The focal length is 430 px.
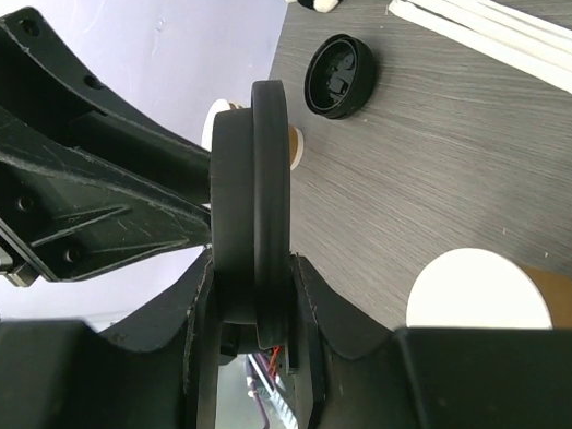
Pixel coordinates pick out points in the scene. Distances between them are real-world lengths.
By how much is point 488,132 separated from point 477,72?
5.5 centimetres

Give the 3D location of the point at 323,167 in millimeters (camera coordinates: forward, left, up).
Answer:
(534, -46, 58)

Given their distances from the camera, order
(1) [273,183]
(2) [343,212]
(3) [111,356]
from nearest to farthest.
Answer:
1. (3) [111,356]
2. (1) [273,183]
3. (2) [343,212]

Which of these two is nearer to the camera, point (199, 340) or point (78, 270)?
point (199, 340)

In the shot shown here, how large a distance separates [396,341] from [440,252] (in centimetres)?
35.5

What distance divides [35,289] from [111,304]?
0.138m

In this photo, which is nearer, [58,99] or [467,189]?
[58,99]

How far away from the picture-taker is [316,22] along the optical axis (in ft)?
1.913

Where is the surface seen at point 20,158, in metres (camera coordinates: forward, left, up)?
(0.146, 0.094, 0.020)

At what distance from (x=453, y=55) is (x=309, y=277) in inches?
13.34

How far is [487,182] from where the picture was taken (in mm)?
342

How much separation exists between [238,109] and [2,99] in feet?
0.348

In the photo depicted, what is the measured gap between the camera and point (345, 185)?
0.494 metres

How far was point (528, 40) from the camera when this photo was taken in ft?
1.058

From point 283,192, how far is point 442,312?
18.6 centimetres

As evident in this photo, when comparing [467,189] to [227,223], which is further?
[467,189]

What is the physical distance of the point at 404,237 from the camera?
0.410 meters

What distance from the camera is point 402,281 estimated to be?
1.331ft

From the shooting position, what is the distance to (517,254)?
0.315 m

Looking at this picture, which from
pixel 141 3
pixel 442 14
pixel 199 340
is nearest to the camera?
pixel 199 340

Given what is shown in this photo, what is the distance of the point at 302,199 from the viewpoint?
566 mm

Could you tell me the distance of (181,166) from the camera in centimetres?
17.7

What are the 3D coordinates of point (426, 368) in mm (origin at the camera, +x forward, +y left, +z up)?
(35, -11, -12)
